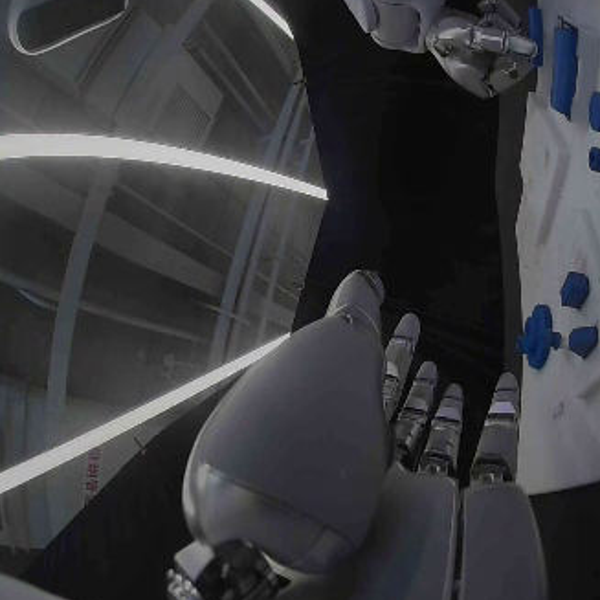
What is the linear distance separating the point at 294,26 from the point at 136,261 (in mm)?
1827

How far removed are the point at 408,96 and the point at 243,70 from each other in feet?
7.522

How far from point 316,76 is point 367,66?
371mm

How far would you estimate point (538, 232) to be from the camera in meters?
0.184

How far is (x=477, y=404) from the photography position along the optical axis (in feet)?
2.572

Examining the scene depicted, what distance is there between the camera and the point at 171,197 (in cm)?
210.1

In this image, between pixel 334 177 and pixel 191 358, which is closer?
pixel 334 177

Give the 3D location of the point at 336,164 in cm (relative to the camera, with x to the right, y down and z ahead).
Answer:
(24.4, -75.9, 164.6)

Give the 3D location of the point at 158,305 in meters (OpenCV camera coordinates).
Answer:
(-1.308, 0.037, 2.143)

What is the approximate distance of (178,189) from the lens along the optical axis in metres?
2.140

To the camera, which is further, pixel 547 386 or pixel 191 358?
pixel 191 358

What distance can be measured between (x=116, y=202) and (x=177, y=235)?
61.1 centimetres

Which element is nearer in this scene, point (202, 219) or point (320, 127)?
point (320, 127)

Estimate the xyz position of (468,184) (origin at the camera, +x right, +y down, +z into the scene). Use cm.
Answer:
(83.8, -47.6, 103.5)

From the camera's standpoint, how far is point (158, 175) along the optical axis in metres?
1.979

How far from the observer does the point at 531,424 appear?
0.558ft

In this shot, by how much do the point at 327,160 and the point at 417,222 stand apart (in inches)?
28.59

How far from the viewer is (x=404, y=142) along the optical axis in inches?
46.27

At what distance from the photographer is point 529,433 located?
6.67 inches

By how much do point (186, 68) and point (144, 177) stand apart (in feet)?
3.286

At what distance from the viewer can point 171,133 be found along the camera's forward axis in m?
2.032

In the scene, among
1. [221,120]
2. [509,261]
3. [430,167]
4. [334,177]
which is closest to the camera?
[509,261]

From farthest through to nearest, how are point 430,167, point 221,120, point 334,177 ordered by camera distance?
point 221,120 → point 334,177 → point 430,167
